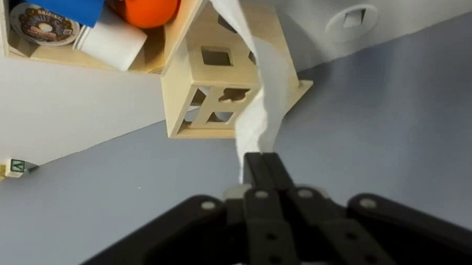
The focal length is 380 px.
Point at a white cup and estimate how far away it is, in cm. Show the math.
Pixel: (112, 43)
Opposite edges: (91, 28), (136, 57)
Span in the image = √((136 - 91)² + (57 - 28)²) = 54 px
Real span ≈ 4.0 cm
Distance = focal length × real span / span in the image = 380 × 4.0 / 54 = 28.1 cm
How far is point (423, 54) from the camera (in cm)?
61.2
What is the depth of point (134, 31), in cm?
30.1
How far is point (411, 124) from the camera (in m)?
0.58
